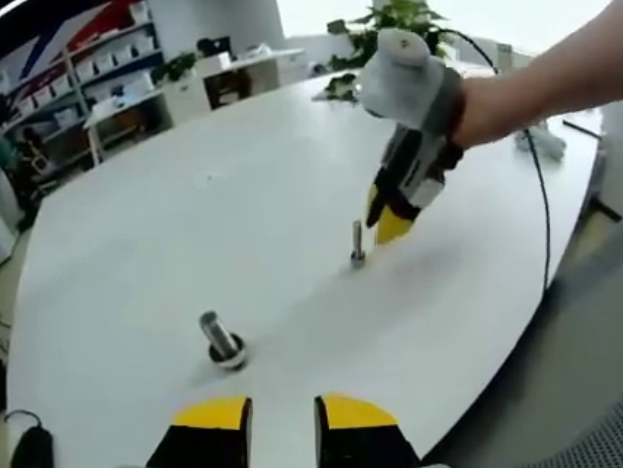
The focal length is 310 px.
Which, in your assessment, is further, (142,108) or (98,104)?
(142,108)

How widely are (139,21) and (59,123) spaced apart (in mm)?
2039

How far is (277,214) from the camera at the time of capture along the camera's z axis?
47.0 centimetres

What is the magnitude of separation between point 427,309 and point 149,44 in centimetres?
525.0

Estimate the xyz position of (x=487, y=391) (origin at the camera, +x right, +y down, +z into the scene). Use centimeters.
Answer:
(16.7, 13.8, 22.5)

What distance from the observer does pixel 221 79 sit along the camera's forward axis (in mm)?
3414

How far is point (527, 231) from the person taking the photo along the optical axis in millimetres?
371

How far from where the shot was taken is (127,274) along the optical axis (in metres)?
0.405

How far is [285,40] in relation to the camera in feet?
11.860

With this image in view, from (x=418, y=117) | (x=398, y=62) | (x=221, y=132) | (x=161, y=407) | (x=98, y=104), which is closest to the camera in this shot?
(x=398, y=62)

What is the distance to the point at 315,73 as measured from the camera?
322.1 centimetres

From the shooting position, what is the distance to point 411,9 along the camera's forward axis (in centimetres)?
72.2

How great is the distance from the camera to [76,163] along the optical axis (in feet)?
11.821

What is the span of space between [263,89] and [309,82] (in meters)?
2.300

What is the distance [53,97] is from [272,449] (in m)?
5.380

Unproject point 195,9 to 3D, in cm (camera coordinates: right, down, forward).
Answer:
(-174.5, -373.7, 381.3)

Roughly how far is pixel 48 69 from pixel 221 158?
502.0 centimetres

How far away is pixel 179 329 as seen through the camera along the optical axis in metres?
0.316

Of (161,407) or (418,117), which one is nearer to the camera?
(418,117)

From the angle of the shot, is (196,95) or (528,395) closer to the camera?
(528,395)

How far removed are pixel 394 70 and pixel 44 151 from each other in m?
4.968

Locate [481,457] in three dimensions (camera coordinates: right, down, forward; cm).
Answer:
(15.0, 17.9, 17.9)

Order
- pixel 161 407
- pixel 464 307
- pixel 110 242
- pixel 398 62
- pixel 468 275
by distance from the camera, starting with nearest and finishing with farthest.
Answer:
1. pixel 398 62
2. pixel 161 407
3. pixel 464 307
4. pixel 468 275
5. pixel 110 242
